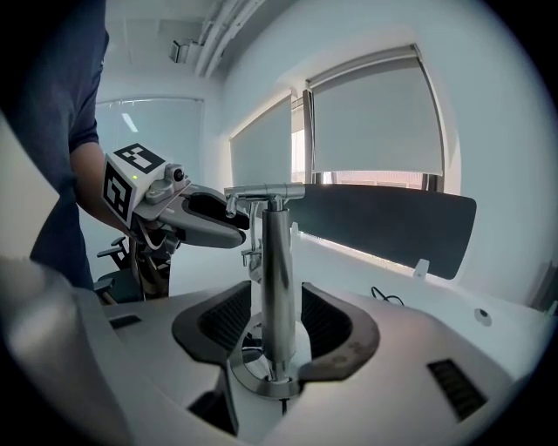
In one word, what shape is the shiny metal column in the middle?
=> Cylindrical
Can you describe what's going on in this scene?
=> A gripper's jaws are around an upright metal post on a white table, and a person in dark clothing stands at the left beside another gripper-like device with black-and-white markers on it. Behind them are a dark panel along the table, pale walls and windows with the blinds lowered.
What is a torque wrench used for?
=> A torque wrench is used to tighten a bolt or nut to a specific torque.
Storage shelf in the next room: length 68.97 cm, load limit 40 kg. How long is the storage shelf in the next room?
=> The storage shelf in the next room is 68.97 cm long.
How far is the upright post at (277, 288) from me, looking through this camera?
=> 100 millimeters
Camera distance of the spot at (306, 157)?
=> 856 millimeters
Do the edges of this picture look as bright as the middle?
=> No, the corners fade to black while the middle is well lit.
